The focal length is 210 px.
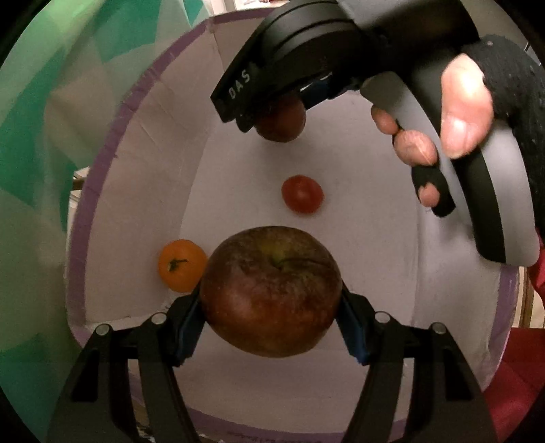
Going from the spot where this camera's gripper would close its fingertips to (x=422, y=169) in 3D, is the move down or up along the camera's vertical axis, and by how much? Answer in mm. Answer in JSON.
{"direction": "up", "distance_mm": 59}

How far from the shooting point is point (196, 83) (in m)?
0.184

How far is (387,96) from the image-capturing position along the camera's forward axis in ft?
0.223

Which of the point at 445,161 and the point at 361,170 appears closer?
the point at 445,161

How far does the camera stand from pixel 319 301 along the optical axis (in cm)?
7.6

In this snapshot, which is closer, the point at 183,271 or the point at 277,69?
the point at 277,69

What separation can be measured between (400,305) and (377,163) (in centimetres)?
15.1

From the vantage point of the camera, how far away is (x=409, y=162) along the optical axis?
7.8cm

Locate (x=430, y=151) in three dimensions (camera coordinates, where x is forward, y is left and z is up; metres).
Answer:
(0.064, -0.065, 0.030)

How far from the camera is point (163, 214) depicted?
178 millimetres

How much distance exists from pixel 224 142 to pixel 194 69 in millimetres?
95

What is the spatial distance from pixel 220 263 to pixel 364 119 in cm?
23.8

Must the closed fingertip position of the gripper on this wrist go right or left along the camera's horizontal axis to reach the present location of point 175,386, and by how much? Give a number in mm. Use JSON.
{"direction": "left", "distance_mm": 28}

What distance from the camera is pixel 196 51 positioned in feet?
0.524

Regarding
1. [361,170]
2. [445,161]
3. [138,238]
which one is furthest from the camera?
[361,170]

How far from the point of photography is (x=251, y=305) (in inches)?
2.81

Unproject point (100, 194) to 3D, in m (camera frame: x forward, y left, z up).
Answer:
(0.106, 0.115, 0.020)

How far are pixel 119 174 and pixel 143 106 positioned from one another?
2.43 inches

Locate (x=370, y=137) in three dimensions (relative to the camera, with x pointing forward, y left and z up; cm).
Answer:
(20.9, -11.4, 10.0)

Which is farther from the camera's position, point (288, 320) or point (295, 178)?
point (295, 178)

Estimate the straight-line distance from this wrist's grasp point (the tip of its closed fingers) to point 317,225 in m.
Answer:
0.082

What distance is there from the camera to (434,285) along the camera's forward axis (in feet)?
0.436

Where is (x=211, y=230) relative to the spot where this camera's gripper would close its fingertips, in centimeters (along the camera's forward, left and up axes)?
(6.7, 5.8, 2.8)

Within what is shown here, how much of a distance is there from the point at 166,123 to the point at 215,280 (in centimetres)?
16.1

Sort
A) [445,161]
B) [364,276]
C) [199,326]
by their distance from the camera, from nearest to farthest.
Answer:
[445,161] → [199,326] → [364,276]

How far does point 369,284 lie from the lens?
6.88 inches

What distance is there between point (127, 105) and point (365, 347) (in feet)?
0.677
